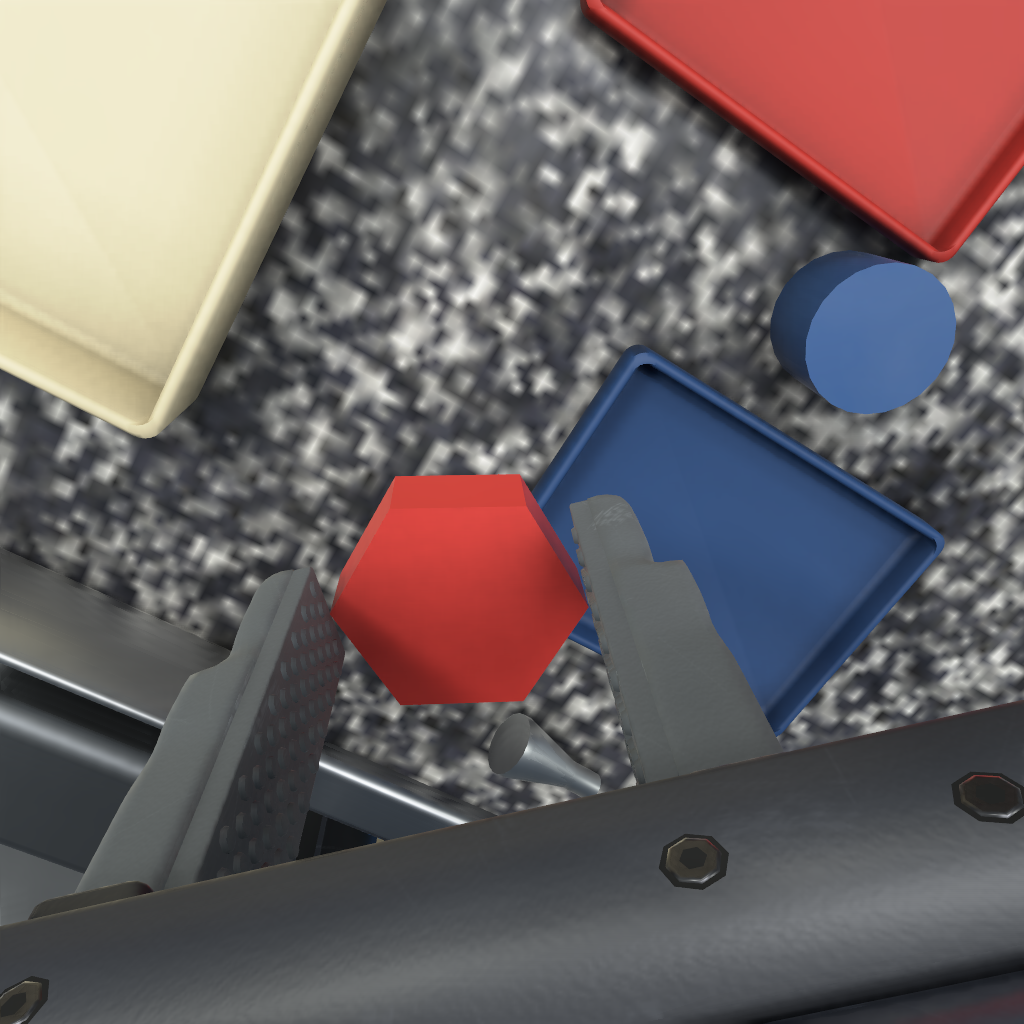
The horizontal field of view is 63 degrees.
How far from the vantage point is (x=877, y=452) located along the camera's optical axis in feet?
0.861

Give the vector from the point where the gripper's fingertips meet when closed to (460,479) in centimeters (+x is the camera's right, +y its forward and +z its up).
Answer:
(0.1, 0.4, 1.9)

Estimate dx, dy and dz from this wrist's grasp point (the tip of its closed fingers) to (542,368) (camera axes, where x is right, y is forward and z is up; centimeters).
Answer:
(2.0, 9.1, 5.5)

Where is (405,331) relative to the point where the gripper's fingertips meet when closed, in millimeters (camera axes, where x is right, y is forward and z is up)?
(-20, 85, 65)

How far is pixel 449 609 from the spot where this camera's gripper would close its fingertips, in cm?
0.5

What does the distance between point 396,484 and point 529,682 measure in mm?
46

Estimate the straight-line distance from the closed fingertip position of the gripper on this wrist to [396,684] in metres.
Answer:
0.024

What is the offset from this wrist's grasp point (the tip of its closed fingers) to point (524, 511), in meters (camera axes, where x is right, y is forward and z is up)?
(0.013, -0.008, 0.013)

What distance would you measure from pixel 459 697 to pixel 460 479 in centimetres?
4.3

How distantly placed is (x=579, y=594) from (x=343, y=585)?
0.044m

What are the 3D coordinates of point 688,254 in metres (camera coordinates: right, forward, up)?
(0.050, 0.236, 0.073)

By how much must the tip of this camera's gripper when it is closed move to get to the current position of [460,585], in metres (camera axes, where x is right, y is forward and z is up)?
(0.001, -0.003, -0.001)

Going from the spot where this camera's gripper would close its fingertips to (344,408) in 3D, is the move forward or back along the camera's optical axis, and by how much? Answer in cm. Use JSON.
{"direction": "forward", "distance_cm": 9.3}

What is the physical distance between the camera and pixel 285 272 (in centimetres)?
23.2

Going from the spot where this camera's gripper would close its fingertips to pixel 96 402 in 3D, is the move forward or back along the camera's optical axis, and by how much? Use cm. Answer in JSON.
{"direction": "forward", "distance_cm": 5.6}

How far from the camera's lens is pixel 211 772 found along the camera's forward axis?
0.337 ft

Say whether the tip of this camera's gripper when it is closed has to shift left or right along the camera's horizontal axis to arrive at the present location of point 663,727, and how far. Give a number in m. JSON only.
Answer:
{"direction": "right", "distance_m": 0.027}

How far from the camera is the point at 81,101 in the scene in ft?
0.690

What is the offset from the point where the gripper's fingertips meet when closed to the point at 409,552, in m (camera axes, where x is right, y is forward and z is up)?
(-0.008, -0.006, 0.005)

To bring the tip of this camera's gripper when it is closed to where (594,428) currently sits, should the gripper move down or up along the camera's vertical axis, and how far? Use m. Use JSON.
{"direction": "up", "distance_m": 0.037}
